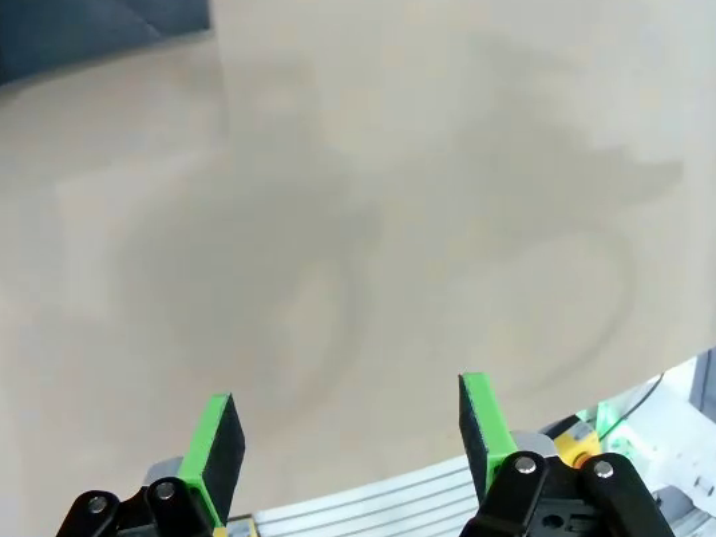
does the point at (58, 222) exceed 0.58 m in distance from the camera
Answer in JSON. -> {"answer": false}
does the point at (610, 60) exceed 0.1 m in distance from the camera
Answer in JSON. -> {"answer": true}
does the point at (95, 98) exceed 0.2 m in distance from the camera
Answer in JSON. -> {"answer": true}
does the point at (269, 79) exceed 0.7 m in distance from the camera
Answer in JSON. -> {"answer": false}
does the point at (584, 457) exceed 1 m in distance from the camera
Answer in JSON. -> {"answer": false}
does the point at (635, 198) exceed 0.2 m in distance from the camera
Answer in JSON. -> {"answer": true}
